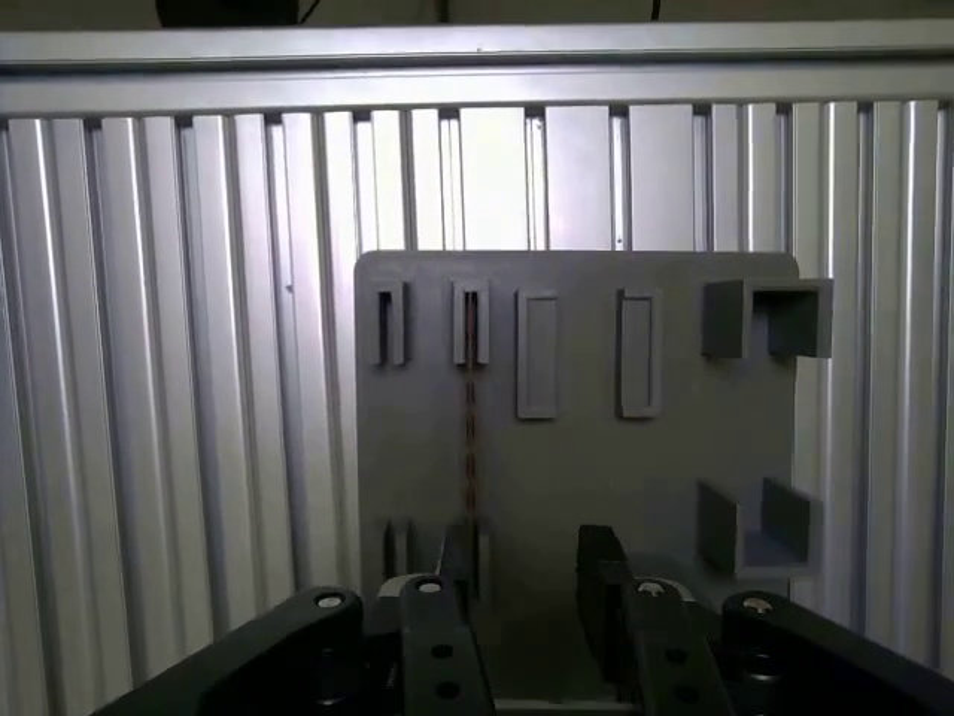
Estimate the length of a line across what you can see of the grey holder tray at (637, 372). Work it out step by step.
Physical size: about 20.3 cm
Opposite edges: (359, 475), (789, 475)
Size in the image = 789 - 359 = 430 px
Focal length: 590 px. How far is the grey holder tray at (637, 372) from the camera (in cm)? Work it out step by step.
Distance from the camera = focal length * physical size / size in the image = 590 * 20.3 / 430 = 27.9 cm
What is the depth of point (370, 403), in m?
0.267
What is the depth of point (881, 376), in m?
0.286
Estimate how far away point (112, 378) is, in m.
0.270
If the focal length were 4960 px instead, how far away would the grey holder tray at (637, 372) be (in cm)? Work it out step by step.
Distance from the camera = focal length * physical size / size in the image = 4960 * 20.3 / 430 = 234.2 cm
